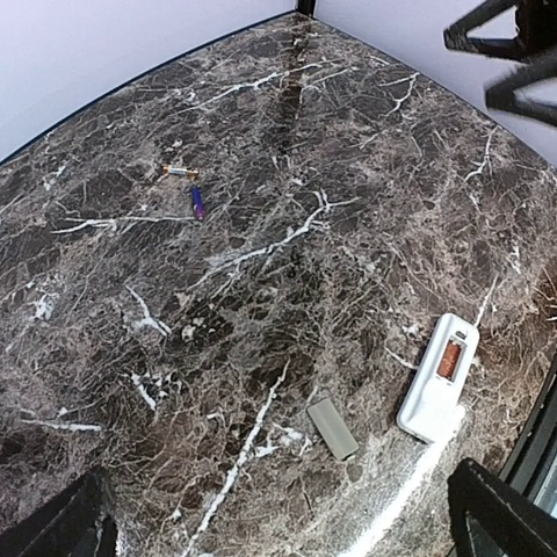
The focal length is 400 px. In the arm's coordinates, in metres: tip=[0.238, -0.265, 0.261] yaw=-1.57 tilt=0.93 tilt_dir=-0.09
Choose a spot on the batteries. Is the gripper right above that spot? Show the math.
Batteries: pixel (196, 202)
Going straight down, the gripper lands at: (249, 485)
Gap right in the image ~ -0.063 m
Gap up in the image ~ 0.288 m
Image right, in the arm's axes = (cos(yaw), sin(yaw)) = (cos(-1.57), sin(-1.57)) = (0.001, -1.000)
Image up, in the arm's axes = (-sin(yaw), cos(yaw)) = (1.000, 0.001)
Move = gap right * image right + gap up * image up = -0.063 * (0.001, -1.000) + 0.288 * (1.000, 0.001) = (0.288, 0.063) m
Target = tip + move = (0.238, -0.265) + (0.288, 0.063) = (0.526, -0.202) m
Length of the move = sqrt(0.288**2 + 0.063**2) = 0.295 m
Lined up (within 0.02 m)? 0.295 >= 0.02, so no
